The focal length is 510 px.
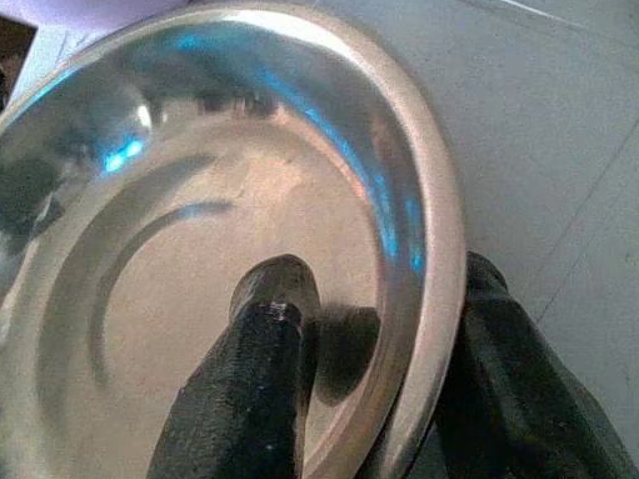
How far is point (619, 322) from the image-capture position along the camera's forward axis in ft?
0.303

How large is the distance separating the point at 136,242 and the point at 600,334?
0.121 m

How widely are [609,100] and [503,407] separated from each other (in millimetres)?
81

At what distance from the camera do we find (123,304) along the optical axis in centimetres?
14.1

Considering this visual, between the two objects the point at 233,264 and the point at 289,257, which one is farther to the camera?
the point at 233,264

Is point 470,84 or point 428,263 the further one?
point 470,84

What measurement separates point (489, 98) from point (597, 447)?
0.084m

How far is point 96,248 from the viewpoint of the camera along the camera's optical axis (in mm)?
153

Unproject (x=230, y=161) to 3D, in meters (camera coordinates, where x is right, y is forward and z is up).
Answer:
(-0.025, 0.145, 0.022)

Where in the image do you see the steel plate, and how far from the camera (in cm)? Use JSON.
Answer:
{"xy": [213, 257], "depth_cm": 13.2}

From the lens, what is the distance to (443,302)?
0.074 m

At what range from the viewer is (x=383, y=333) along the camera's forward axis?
8.6 centimetres

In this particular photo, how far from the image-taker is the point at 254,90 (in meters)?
0.139

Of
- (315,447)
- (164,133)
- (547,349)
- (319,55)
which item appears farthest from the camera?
(164,133)

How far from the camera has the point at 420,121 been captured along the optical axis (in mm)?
95

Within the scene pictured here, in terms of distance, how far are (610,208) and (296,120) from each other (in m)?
0.078

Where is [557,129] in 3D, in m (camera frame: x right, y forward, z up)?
(0.052, 0.110, 0.024)

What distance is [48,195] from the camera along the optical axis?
6.36 inches
